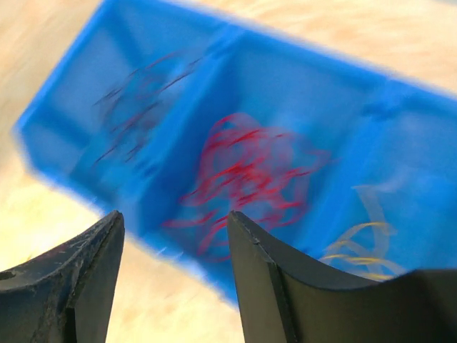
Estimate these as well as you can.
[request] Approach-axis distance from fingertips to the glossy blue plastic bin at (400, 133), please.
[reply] 0.143 metres
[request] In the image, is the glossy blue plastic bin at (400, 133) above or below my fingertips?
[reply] above
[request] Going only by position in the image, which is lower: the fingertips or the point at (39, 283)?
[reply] the point at (39, 283)
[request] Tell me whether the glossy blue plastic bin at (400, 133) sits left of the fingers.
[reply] no
